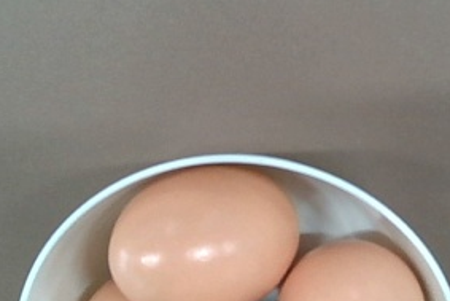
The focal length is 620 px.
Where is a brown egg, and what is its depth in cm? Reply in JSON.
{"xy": [204, 241], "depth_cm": 15.5}
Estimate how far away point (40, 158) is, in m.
0.194
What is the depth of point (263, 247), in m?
0.161
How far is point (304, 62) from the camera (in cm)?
18.5
